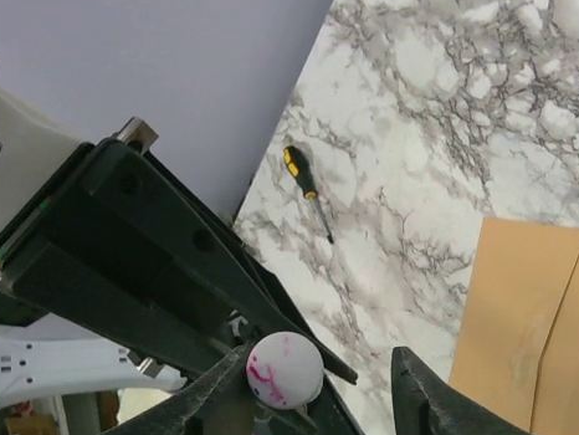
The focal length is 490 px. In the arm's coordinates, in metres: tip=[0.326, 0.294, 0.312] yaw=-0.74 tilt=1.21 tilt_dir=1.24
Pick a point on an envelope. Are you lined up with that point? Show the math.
Envelope: pixel (547, 349)
Spot straight below the gripper: (323, 354)
Gap right in the image ≈ -0.065 m, after correcting for the viewing angle (in raw pixels, the point is right of the landing spot)
Gap up in the image ≈ 0.009 m
Image right, in the arm's axes = (cos(yaw), sin(yaw)) = (cos(-0.74), sin(-0.74)) = (0.738, -0.674)
Image up, in the arm's axes = (-sin(yaw), cos(yaw)) = (0.674, 0.738)
Move = gap right * image right + gap up * image up = -0.065 * (0.738, -0.674) + 0.009 * (0.674, 0.738) = (-0.042, 0.050) m
Target = tip + move = (0.326, 0.294) + (-0.042, 0.050) = (0.284, 0.344) m
Distance to move = sqrt((-0.042)^2 + 0.050^2) = 0.065 m
Lined up (within 0.02 m)? 0.065 >= 0.02, so no
